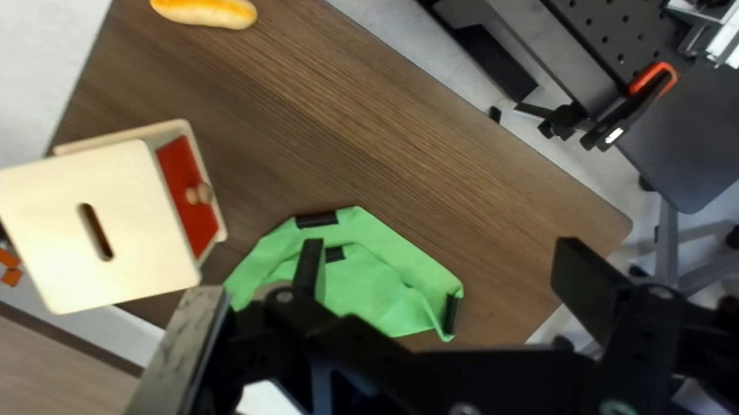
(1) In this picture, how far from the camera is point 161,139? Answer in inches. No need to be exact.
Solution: 17 in
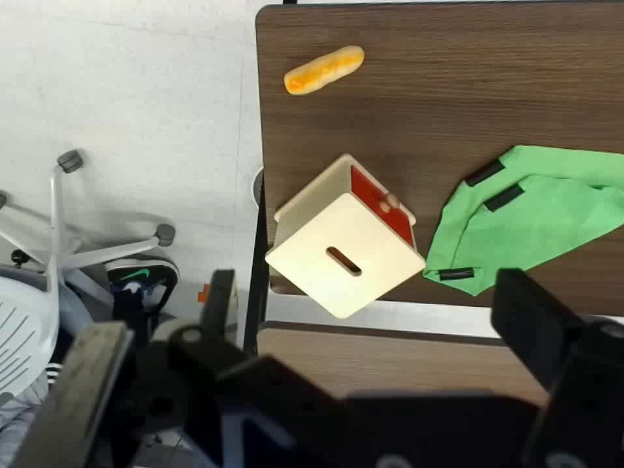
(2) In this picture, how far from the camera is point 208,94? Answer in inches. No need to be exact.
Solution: 50 in
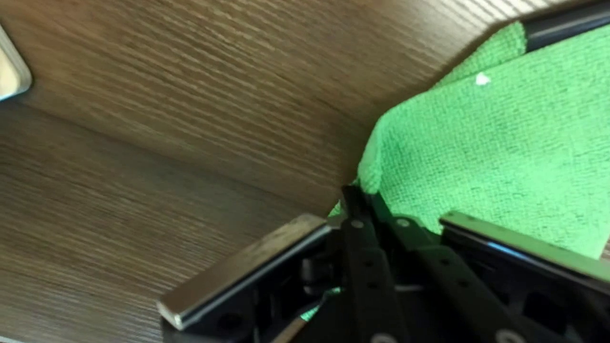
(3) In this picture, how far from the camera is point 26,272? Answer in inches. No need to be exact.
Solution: 8 in
